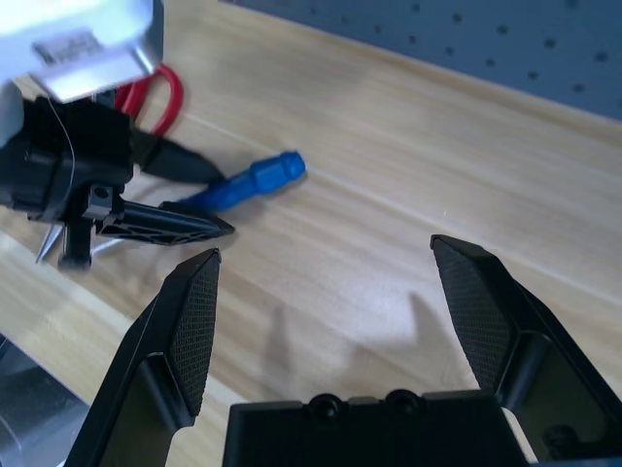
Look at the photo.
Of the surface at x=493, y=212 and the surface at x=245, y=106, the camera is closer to the surface at x=493, y=212.
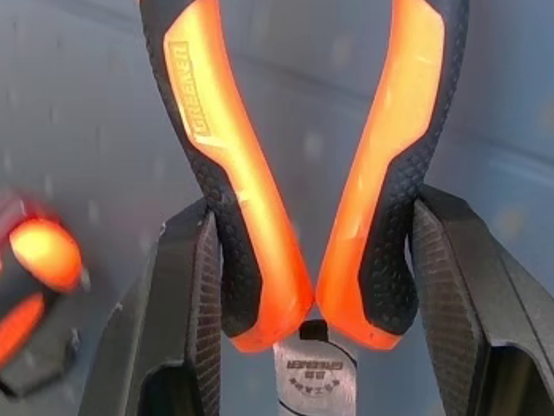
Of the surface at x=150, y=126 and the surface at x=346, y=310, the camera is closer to the surface at x=346, y=310.
